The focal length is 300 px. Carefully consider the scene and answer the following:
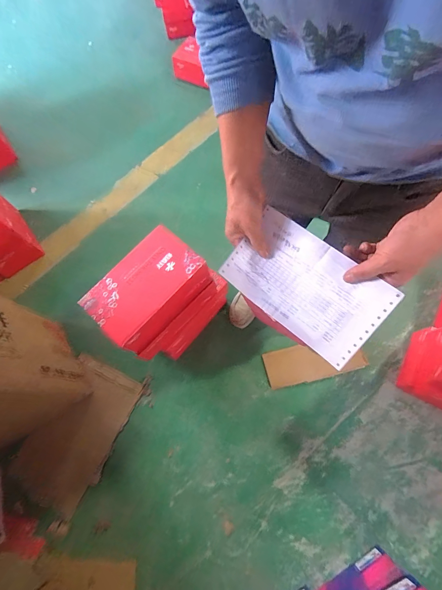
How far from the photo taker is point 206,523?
1029 mm

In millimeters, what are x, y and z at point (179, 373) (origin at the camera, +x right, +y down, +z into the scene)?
(-170, 320, 1207)

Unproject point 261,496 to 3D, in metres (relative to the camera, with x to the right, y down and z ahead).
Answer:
(0.143, 0.708, 1.046)

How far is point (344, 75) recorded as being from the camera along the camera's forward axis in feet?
0.918

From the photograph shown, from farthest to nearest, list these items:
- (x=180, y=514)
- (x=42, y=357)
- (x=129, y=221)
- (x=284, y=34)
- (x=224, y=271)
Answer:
(x=129, y=221), (x=180, y=514), (x=42, y=357), (x=224, y=271), (x=284, y=34)

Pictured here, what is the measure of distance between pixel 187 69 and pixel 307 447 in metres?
1.983

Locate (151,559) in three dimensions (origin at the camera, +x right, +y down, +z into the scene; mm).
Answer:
(-236, 898, 1007)

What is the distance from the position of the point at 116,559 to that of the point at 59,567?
7.01 inches

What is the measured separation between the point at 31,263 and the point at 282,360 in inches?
49.30

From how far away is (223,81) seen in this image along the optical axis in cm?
37.6

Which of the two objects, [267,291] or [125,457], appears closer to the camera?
[267,291]

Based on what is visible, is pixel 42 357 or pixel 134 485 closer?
pixel 42 357

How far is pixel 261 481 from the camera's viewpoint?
1.062m

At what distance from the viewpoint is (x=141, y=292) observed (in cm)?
82.0

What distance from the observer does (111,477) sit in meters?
1.085

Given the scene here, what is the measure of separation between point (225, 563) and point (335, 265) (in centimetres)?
109.3

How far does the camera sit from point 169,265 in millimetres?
830

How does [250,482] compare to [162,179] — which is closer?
[250,482]

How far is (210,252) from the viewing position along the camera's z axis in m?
1.366

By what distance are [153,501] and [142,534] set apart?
4.05 inches

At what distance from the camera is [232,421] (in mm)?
1135

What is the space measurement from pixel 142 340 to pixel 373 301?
61.7cm

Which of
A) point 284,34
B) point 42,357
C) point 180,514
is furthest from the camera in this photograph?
point 180,514
